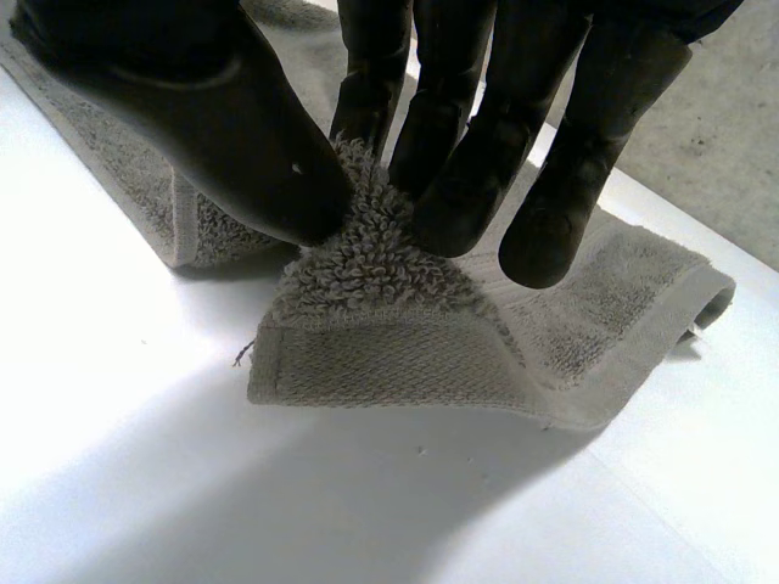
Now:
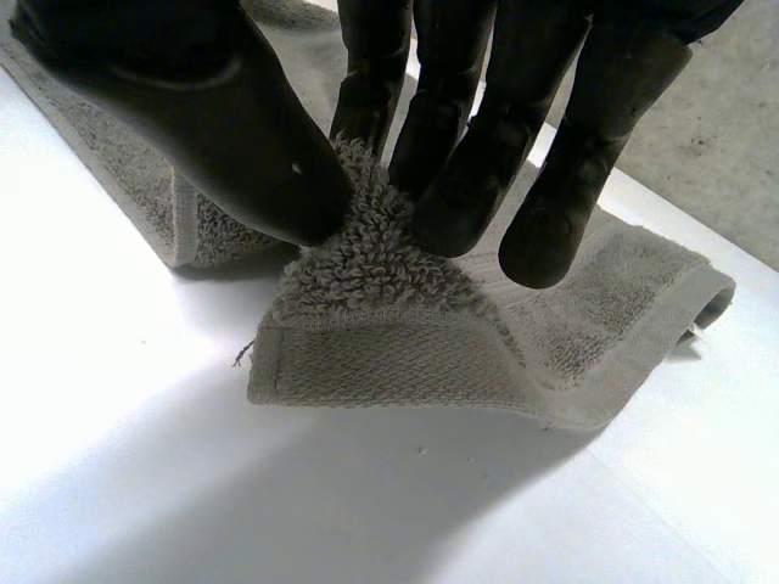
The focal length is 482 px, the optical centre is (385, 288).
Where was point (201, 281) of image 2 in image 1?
moved
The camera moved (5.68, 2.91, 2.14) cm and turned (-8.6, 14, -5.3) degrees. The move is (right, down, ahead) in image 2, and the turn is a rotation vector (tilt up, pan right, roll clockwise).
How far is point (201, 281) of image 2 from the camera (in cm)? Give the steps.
Match in image 1: it moved, so can't triangulate
Depth by eye ~ 18.6 cm
